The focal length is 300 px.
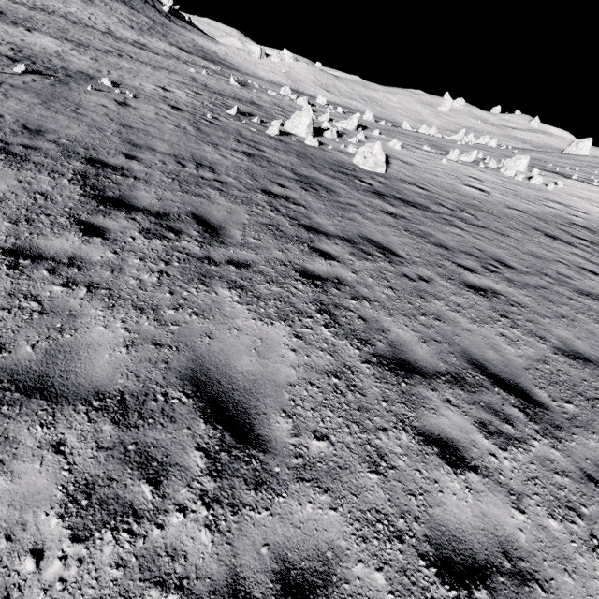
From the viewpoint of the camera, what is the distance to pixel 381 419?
11.0 ft

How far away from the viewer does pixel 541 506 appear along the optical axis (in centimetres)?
305

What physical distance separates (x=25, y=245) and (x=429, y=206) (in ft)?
40.5

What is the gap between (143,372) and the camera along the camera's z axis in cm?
304

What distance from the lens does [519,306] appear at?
6773 mm

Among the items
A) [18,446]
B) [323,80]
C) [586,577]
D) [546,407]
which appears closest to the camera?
[18,446]

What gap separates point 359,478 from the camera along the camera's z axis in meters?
2.78

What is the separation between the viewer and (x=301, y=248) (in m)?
6.23

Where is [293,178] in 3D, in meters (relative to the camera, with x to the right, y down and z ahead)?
(-0.21, -4.17, 10.30)

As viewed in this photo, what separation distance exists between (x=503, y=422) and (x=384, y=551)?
246 cm

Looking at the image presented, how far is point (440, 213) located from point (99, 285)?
11537 millimetres

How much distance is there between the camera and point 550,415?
4.19 m

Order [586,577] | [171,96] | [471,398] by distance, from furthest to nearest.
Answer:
[171,96] > [471,398] > [586,577]

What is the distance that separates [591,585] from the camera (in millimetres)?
2590

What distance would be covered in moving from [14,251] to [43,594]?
12.8 ft

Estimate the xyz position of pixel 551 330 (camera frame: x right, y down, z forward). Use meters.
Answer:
(5.24, 0.65, 6.22)

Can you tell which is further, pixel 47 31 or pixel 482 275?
pixel 47 31

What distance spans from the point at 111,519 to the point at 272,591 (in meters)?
1.21

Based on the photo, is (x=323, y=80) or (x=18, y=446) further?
(x=323, y=80)

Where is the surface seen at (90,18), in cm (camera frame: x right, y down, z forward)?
(-2940, -3953, 4209)

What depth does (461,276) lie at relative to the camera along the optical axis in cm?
729

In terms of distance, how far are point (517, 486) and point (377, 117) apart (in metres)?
70.9

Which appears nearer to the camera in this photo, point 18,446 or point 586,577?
point 18,446
